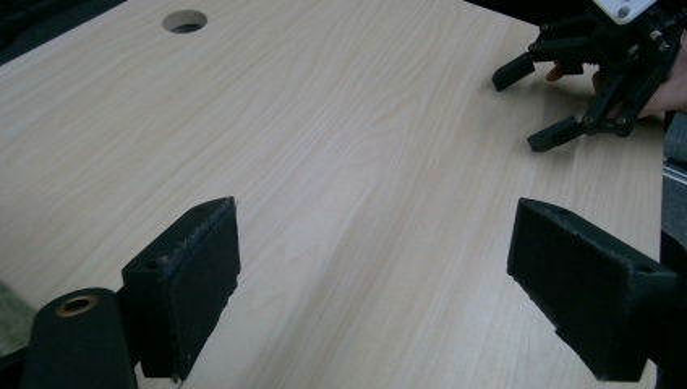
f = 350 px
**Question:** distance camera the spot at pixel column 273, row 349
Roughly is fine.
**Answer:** about 9 inches

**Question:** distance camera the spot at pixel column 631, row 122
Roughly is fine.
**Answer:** about 11 inches

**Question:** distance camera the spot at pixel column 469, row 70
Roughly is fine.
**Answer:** about 15 inches

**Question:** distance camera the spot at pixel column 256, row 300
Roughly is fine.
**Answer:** about 9 inches

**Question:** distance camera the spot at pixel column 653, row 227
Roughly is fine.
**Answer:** about 11 inches

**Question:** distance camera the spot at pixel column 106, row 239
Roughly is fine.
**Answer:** about 10 inches

